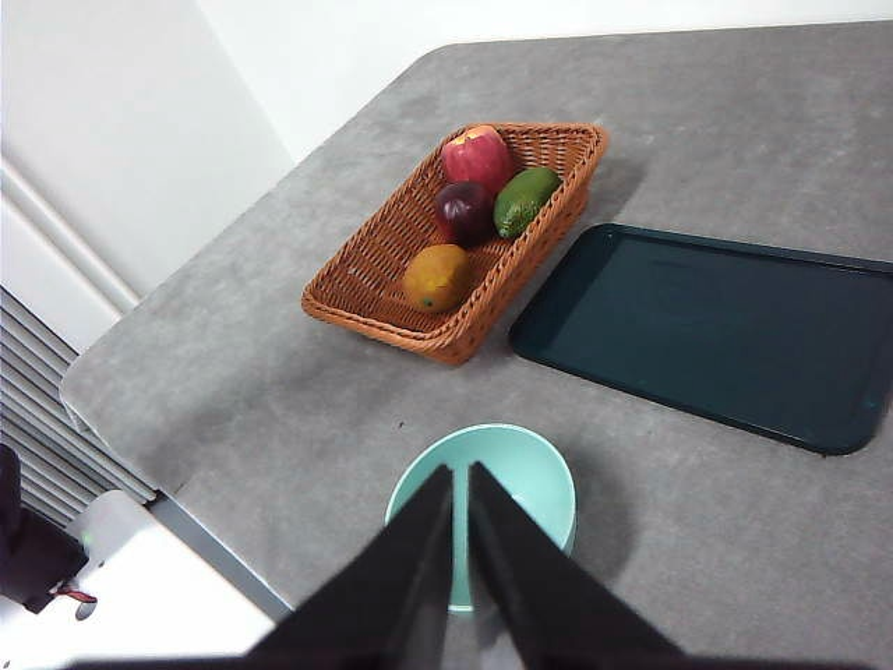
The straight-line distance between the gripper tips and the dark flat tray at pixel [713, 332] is 0.39 metres.
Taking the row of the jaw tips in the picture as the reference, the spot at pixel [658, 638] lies below it.
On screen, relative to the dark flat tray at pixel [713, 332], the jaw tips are lower.
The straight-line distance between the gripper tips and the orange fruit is 0.43 metres.
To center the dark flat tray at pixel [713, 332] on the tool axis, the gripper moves 0.19 metres right and 0.10 metres down.
